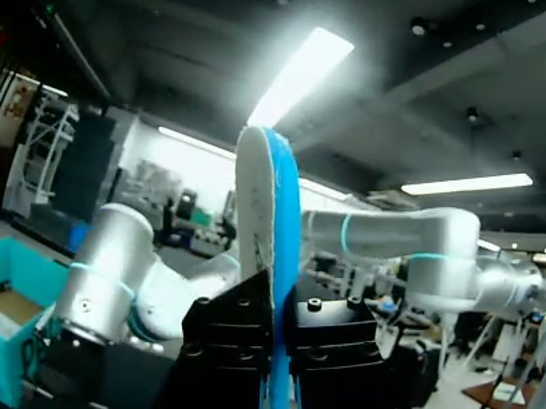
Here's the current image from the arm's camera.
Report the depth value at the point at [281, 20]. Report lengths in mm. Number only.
2180
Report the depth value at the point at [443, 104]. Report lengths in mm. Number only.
2543
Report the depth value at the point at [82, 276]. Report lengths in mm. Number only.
290
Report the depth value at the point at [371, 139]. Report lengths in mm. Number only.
3775
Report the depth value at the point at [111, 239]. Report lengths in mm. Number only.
335
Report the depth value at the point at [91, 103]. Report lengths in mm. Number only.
4234
